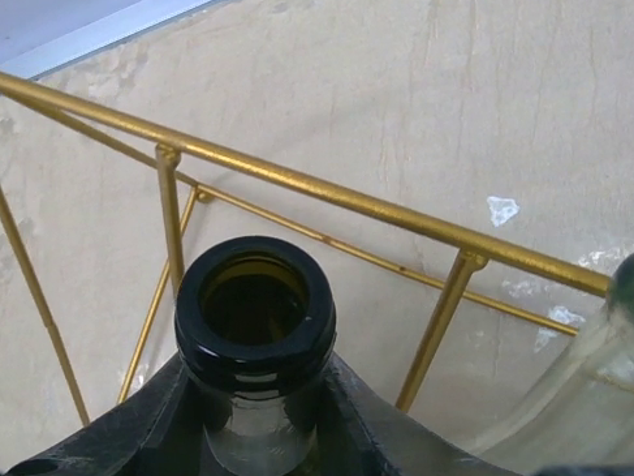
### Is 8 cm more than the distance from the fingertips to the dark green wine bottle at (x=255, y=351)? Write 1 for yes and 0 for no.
1

